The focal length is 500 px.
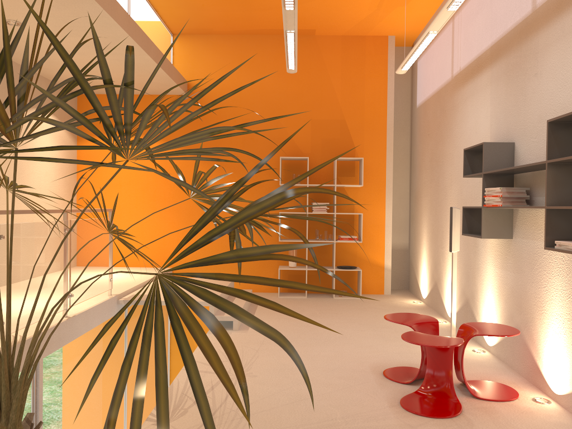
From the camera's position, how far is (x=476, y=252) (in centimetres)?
485

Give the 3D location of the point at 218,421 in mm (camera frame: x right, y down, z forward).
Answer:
(-405, 1245, 2979)

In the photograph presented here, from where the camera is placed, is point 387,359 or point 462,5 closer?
point 387,359

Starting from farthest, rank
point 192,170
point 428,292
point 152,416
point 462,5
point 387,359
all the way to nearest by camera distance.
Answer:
point 192,170, point 428,292, point 462,5, point 387,359, point 152,416

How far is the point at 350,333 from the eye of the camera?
16.7 feet

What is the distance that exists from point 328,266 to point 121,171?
11.2ft

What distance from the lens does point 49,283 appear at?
3818 millimetres

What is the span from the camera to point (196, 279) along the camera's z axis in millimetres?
6710

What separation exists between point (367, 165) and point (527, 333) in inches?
158

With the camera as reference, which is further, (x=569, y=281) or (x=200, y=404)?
(x=569, y=281)

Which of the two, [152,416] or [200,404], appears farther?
[152,416]

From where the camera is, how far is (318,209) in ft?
23.1

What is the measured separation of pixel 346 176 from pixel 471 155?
2981 millimetres

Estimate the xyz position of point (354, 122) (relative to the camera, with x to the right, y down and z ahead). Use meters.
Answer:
(1.03, -1.38, 7.38)

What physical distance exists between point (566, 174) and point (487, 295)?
1.85 metres

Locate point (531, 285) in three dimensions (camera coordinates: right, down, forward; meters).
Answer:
(1.84, 0.53, 3.72)

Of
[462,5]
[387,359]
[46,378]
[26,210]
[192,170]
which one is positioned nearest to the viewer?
[26,210]

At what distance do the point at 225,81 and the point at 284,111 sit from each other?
995mm

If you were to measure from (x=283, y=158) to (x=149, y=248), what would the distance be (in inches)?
95.9

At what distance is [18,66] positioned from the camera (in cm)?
587

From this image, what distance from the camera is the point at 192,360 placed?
113cm

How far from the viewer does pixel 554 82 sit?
343cm

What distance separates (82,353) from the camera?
4441 mm
